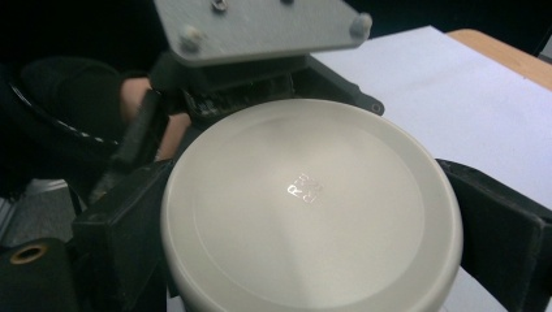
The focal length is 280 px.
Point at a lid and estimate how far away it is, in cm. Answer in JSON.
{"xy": [311, 222], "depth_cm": 7.3}
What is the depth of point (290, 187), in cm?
7.9
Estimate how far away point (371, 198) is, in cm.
7.7
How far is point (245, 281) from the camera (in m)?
0.064
